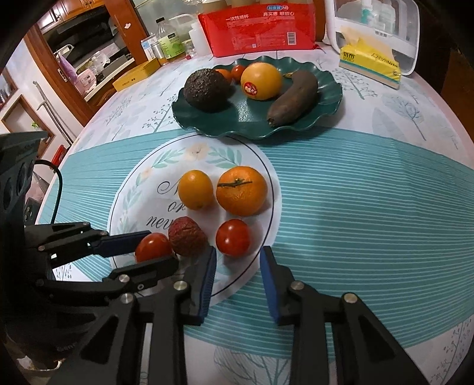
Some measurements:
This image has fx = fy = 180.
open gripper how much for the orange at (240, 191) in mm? 38 millimeters
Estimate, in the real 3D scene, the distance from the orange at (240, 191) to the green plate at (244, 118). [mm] 125 millimeters
